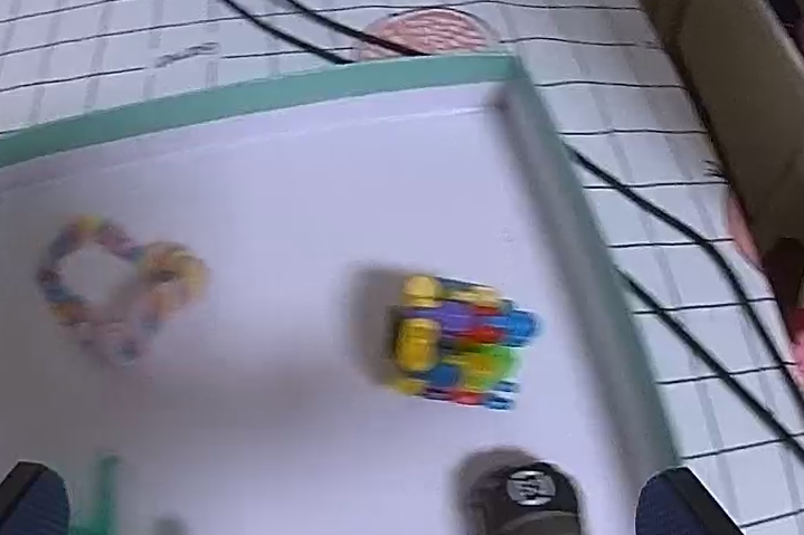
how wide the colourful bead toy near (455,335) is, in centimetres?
approximately 4.0 cm
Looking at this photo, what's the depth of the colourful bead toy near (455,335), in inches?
approximately 7.9 in
